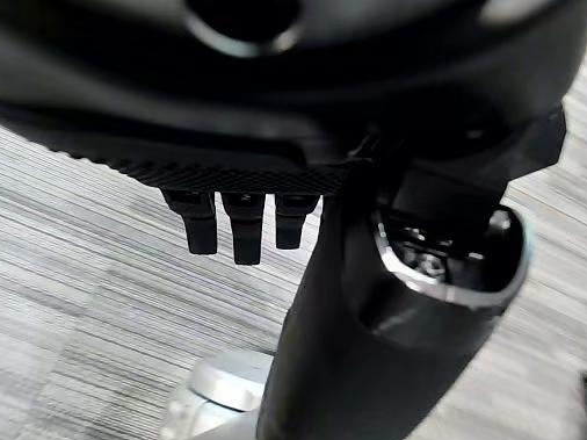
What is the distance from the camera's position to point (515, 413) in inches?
24.23

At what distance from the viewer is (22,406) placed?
0.444m

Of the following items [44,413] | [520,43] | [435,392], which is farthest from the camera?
[44,413]

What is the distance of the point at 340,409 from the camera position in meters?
0.086

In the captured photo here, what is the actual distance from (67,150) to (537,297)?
820 mm

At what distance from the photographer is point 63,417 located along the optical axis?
452 mm

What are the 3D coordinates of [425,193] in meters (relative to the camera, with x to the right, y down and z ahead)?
(0.024, -0.005, 0.067)

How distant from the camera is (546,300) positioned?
2.252ft

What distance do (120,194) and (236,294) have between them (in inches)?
9.27

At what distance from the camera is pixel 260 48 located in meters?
0.051

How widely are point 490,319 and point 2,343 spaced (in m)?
0.605

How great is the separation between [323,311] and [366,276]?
0.052 feet

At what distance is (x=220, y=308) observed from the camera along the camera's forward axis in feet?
1.758

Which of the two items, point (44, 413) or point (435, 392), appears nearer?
point (435, 392)

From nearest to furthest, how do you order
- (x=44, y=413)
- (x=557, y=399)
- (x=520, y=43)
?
(x=520, y=43) → (x=44, y=413) → (x=557, y=399)

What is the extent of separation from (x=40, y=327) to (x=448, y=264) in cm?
57.8

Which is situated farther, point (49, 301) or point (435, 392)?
point (49, 301)

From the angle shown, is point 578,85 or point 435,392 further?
point 578,85

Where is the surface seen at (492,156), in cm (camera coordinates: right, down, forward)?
(3.4, -1.1, 6.3)

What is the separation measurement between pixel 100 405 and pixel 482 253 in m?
0.561

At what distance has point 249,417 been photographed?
195 millimetres

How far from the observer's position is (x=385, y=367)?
0.239ft

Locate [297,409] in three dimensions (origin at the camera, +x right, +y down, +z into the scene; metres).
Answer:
(0.001, 0.053, 0.094)
